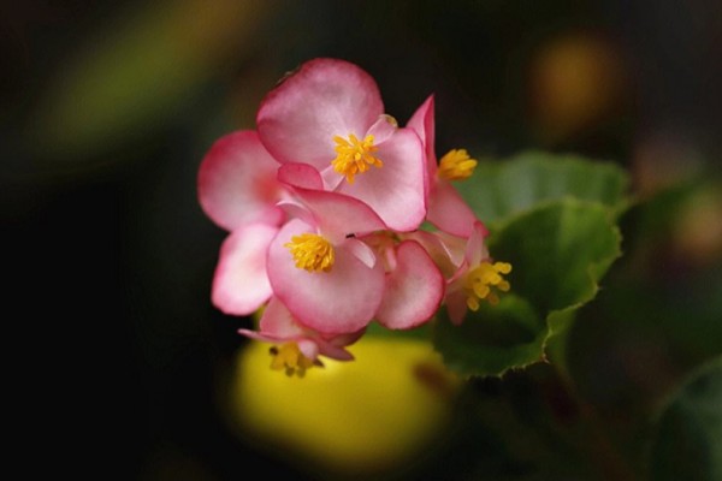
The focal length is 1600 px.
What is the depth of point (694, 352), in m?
0.35
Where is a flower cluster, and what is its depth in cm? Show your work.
Location: (342, 218)
Edges: (258, 112), (453, 321)
Size in the image = sqrt((453 - 258)**2 + (321 - 112)**2) = 286 px
Actual size ~ 4.3 cm
Distance = focal length * actual size / size in the image = 1600 * 4.3 / 286 = 24.1 cm
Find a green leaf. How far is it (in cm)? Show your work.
Location: (537, 285)
Edges: (462, 372), (602, 206)
Size in the image = sqrt((602 - 462)**2 + (372 - 206)**2) = 217 px
Actual size ~ 3.6 cm
Distance = focal length * actual size / size in the image = 1600 * 3.6 / 217 = 26.5 cm
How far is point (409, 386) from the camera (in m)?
0.32
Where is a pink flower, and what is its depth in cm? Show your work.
Location: (241, 214)
Edges: (241, 132), (243, 313)
Size in the image = sqrt((243 - 241)**2 + (313 - 132)**2) = 181 px
Actual size ~ 2.8 cm
Distance = focal length * actual size / size in the image = 1600 * 2.8 / 181 = 24.8 cm
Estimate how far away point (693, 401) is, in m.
0.28
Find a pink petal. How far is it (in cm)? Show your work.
Location: (318, 111)
Edges: (264, 143), (372, 78)
Size in the image = sqrt((372 - 264)**2 + (143 - 78)**2) = 126 px
Actual size ~ 1.9 cm
Distance = focal length * actual size / size in the image = 1600 * 1.9 / 126 = 24.1 cm
